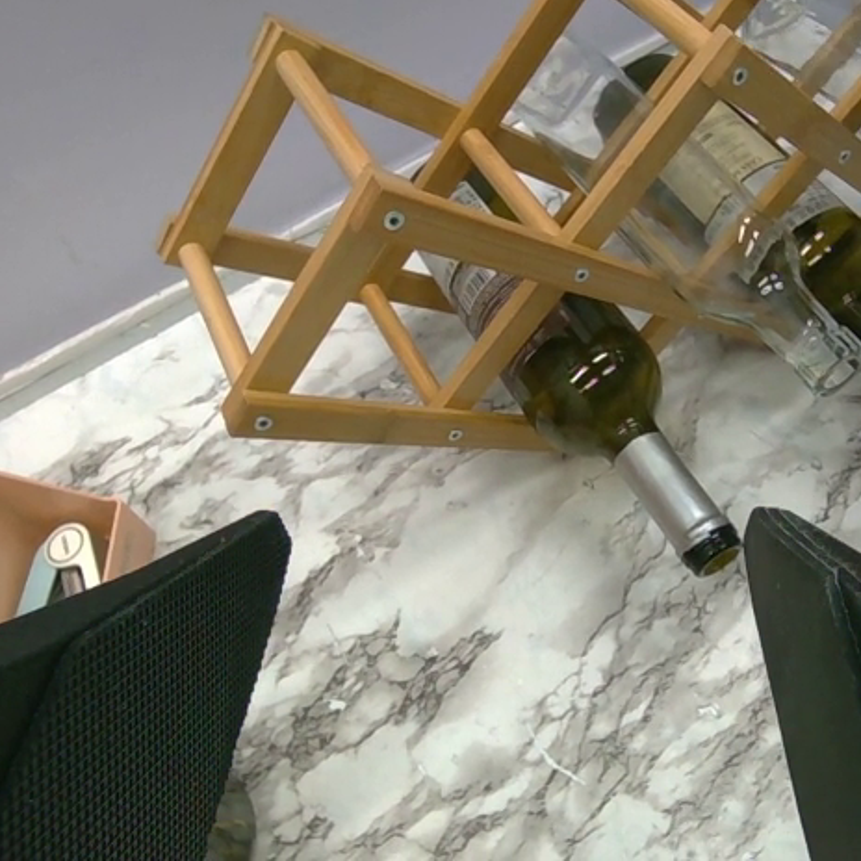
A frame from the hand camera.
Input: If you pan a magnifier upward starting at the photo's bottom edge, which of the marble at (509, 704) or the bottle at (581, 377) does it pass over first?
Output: the marble
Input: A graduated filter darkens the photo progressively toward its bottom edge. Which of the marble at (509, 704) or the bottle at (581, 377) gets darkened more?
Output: the marble
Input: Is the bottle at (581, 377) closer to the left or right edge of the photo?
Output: right
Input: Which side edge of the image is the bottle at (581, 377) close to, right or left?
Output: right
